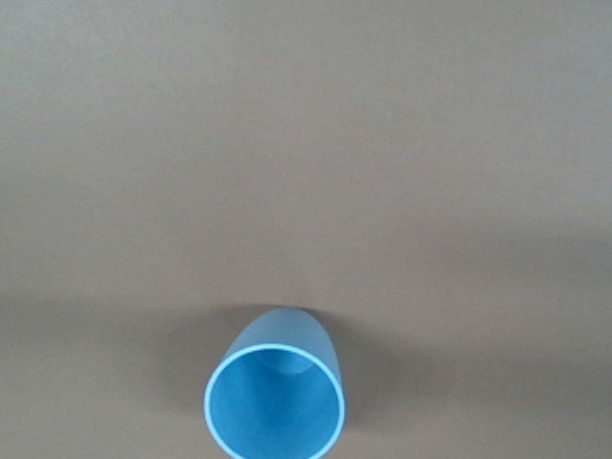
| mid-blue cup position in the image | [275, 405] |
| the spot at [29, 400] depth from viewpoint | 0.480 m |
